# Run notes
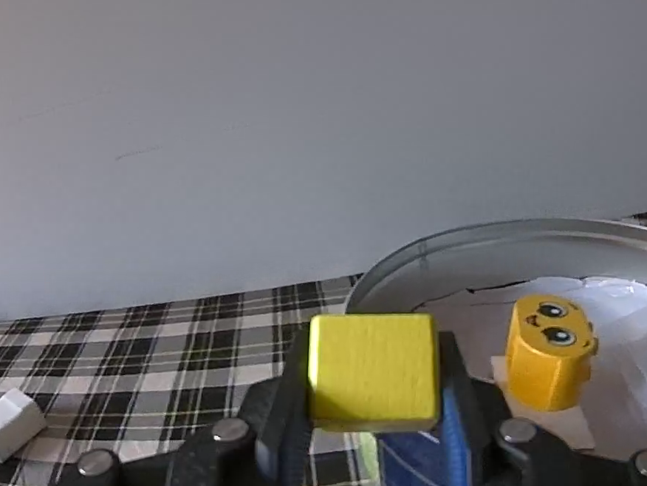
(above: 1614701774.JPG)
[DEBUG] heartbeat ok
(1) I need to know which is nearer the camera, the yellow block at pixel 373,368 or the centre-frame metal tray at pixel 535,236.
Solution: yellow block
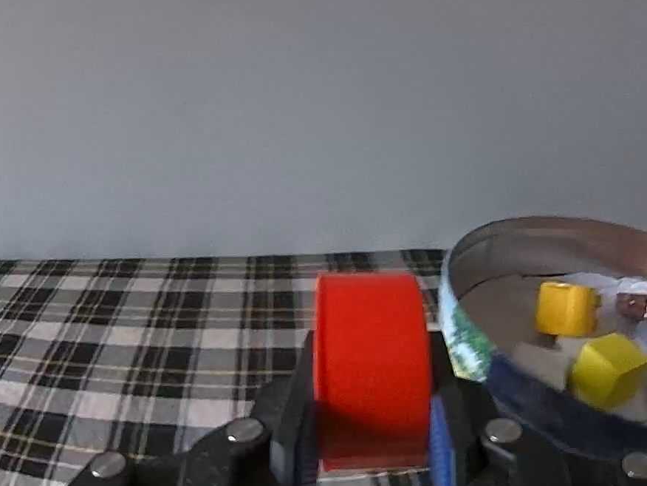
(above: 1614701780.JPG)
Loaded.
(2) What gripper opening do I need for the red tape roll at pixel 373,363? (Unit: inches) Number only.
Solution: 1.0
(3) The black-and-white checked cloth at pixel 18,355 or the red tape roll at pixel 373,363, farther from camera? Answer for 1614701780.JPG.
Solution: black-and-white checked cloth
